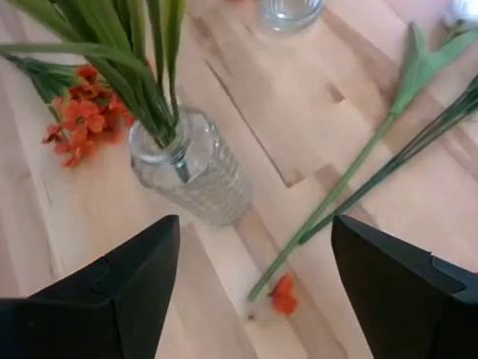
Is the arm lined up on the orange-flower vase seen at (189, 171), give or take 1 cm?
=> nope
